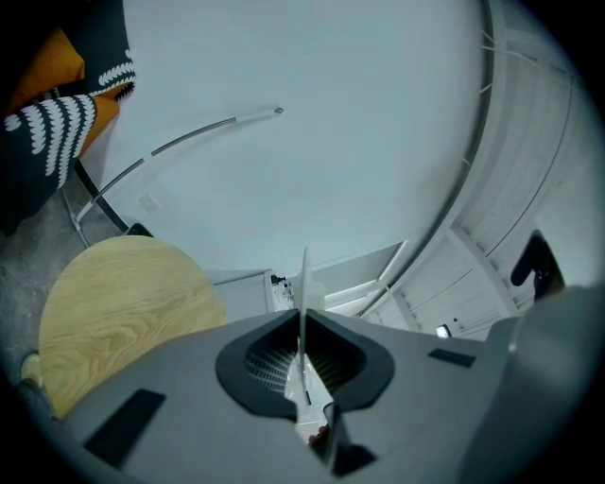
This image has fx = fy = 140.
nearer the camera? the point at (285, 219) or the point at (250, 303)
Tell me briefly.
The point at (285, 219), I think.
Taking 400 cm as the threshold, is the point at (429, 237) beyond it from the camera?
no
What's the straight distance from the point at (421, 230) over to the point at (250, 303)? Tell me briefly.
Roughly 190.8 cm.
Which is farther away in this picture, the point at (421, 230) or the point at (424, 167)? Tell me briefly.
It's the point at (421, 230).
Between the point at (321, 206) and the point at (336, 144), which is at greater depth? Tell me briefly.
the point at (321, 206)
